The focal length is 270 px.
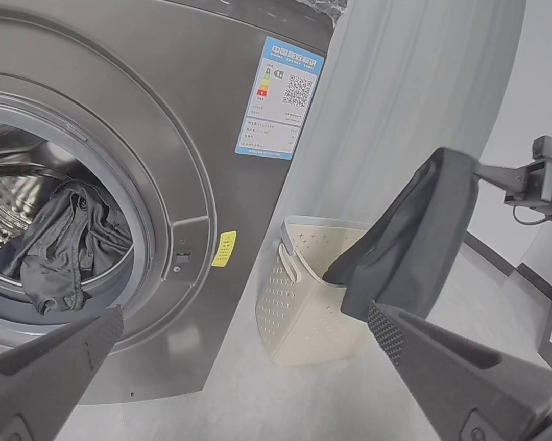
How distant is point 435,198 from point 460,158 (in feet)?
0.219

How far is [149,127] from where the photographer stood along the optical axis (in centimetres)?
19.8

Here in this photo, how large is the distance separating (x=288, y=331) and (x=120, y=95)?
60.1 centimetres

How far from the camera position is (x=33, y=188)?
0.416 metres

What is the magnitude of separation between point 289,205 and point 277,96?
0.856m

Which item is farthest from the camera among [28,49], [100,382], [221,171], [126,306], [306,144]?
[306,144]

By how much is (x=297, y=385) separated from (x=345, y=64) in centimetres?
100.8

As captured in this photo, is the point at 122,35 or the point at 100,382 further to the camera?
the point at 100,382

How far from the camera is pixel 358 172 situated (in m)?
1.139

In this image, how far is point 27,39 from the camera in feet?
0.362

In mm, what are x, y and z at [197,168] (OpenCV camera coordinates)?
(-74, -49, 239)

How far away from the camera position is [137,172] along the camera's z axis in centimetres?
22.0

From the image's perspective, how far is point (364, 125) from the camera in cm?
99.8

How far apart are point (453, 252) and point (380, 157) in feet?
3.038

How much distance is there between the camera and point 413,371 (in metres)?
0.080

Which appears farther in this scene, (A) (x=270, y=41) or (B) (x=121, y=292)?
(B) (x=121, y=292)

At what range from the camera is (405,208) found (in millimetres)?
357

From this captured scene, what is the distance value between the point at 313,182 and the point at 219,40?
0.911 m

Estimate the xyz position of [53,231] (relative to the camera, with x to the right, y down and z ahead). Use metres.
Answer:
(-0.363, 0.032, 0.348)

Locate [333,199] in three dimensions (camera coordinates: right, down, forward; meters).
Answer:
(0.257, -0.091, 1.170)

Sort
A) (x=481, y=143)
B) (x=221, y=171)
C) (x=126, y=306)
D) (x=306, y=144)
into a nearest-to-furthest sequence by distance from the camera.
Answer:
(x=221, y=171)
(x=126, y=306)
(x=306, y=144)
(x=481, y=143)

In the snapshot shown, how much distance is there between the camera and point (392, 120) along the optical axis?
1051 mm

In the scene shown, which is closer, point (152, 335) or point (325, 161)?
point (152, 335)
